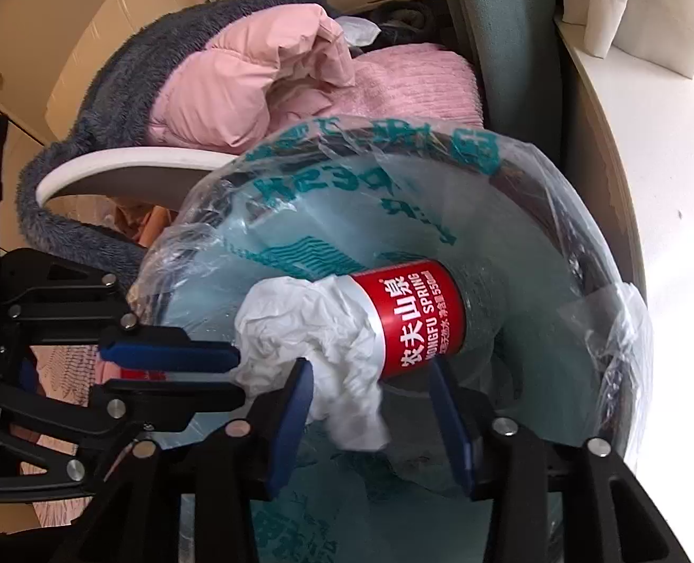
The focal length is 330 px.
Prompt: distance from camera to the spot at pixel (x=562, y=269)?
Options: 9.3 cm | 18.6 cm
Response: 9.3 cm

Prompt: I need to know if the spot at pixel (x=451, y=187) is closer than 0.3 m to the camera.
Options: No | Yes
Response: Yes

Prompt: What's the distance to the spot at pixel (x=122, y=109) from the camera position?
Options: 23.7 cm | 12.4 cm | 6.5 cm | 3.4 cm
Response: 23.7 cm

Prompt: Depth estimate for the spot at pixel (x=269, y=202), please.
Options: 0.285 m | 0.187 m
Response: 0.187 m

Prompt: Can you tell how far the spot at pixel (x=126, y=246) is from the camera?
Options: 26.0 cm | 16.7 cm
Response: 26.0 cm

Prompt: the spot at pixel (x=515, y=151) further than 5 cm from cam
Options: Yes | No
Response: Yes

